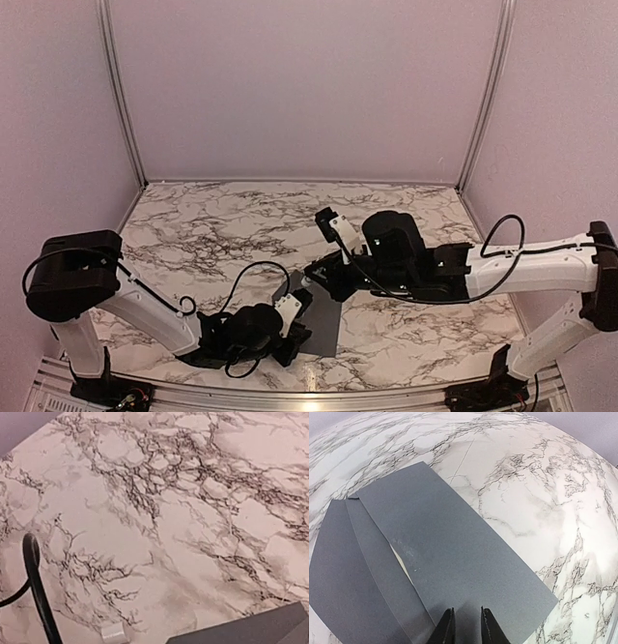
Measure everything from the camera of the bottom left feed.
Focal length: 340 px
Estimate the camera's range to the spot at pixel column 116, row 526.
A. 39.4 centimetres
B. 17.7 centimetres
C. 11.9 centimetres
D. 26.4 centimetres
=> A
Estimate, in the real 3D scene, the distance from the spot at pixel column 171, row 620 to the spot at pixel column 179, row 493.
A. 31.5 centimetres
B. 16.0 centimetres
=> B
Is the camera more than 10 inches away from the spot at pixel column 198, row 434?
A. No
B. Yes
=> B
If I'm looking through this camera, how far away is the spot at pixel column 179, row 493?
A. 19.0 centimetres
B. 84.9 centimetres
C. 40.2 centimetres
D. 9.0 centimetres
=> C
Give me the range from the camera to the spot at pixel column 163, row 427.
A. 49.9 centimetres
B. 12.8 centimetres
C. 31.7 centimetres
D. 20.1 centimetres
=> A
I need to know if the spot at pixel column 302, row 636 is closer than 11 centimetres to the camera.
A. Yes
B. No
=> B
